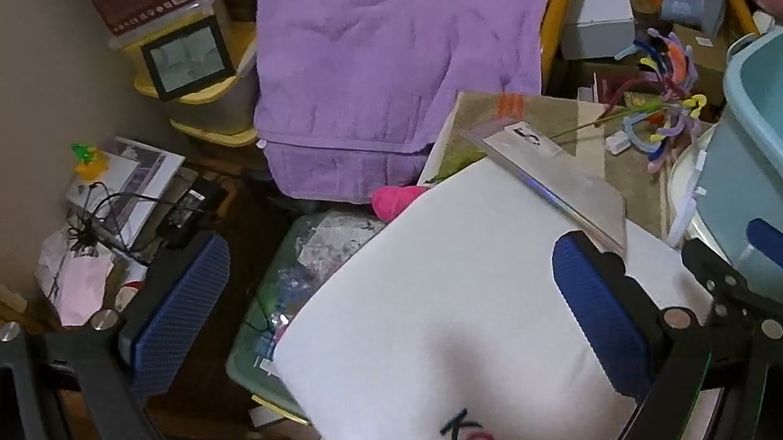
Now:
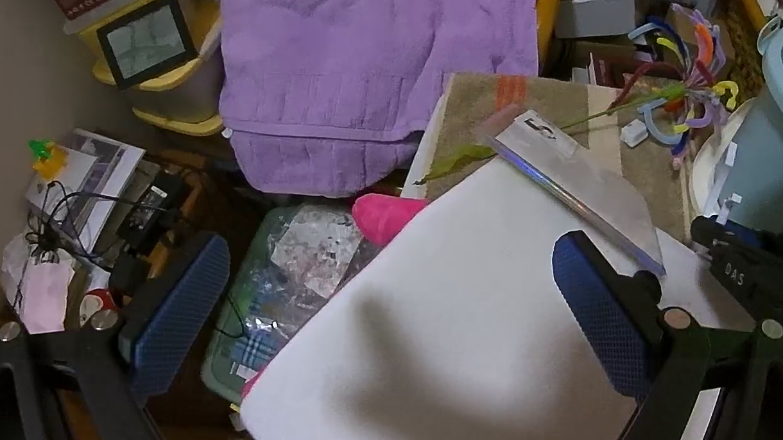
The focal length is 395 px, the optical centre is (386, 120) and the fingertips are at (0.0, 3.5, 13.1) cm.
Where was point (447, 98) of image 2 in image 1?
[455, 113]
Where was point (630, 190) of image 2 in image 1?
[611, 192]
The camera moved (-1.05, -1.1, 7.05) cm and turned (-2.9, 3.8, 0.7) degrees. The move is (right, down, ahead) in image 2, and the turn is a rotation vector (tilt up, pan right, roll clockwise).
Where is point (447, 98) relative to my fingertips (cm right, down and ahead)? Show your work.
Match in image 1: (455, 113)
Lens distortion: small
With the camera's turn undone = (455, 113) rotated by (2.9, -3.8, -0.7) degrees = (428, 92)
Disparity in x = 428 - 447 = -19 px
Pixels from centre = 428 - 386 = 42 px
Depth = (focal length * move right - pixels from centre * move ahead) / disparity = (395 * (-1.05) - 42 * 7.05) / (-19) = (-414.75 - 296.1) / (-19) = -710.85 / (-19) = 37.4 cm
Right of the camera = (x - centre x) * depth / focal length = (447 - 386) * 37.4 / 395 = 5.8 cm
Down from the camera = (y - centre y) * depth / focal length = (98 - 120) * 37.4 / 395 = -2.1 cm
Offset = (right, down, depth) - fingertips = (5.8, -2.1, 37.4) - (0.0, 3.5, 13.1) = (5.8, -5.6, 24.3) cm
Is that point where the fingertips would close? no
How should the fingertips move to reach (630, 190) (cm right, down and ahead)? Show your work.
Match in image 1: (611, 192)
Lens distortion: too large to triangulate
Depth by eye ≈ 27.5 cm
Right of the camera ≈ 20.0 cm
Down from the camera ≈ 5.7 cm
Offset = (right, down, depth) - fingertips = (20.0, 5.7, 27.5) - (0.0, 3.5, 13.1) = (20.0, 2.2, 14.4) cm
Is that point where the fingertips would close? no
